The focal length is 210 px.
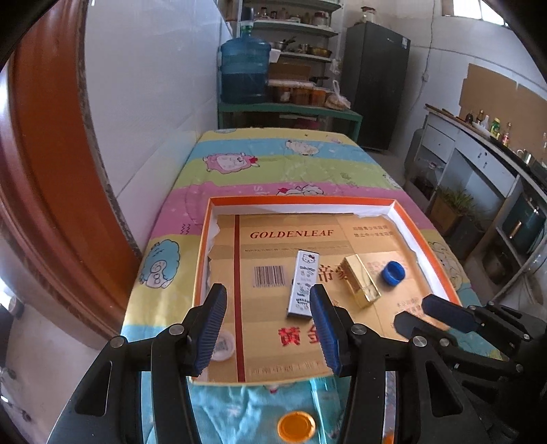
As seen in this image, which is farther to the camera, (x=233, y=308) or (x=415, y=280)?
(x=415, y=280)

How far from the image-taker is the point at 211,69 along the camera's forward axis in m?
0.669

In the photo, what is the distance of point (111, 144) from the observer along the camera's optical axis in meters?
0.177

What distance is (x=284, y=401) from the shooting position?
0.449 ft

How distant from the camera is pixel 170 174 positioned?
0.381 meters

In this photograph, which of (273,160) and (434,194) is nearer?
(273,160)

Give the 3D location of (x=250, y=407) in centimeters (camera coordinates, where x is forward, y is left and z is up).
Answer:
(13.2, 1.6, -14.5)

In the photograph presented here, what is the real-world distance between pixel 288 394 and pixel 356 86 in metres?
2.284

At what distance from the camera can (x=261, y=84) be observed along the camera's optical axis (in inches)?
36.60

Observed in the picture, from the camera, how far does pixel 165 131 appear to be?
13.20 inches

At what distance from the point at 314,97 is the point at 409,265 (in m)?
1.120

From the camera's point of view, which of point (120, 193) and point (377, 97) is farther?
point (377, 97)

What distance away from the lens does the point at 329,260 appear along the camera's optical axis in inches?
9.70

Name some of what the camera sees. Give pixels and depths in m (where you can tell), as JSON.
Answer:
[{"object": "gold box", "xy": [361, 280], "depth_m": 0.210}, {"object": "orange-rimmed tray", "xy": [301, 200], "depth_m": 0.297}, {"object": "white cartoon-cat box", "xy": [303, 283], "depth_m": 0.209}, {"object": "blue bottle cap", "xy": [393, 272], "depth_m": 0.232}, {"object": "white cap", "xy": [222, 345], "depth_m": 0.168}, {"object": "orange cap", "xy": [296, 427]}]

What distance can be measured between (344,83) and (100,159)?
7.780 feet

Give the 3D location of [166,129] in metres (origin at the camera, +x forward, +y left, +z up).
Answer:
(0.336, 0.199, 0.201)

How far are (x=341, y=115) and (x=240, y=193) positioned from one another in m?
0.995

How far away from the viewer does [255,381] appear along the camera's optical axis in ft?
0.492
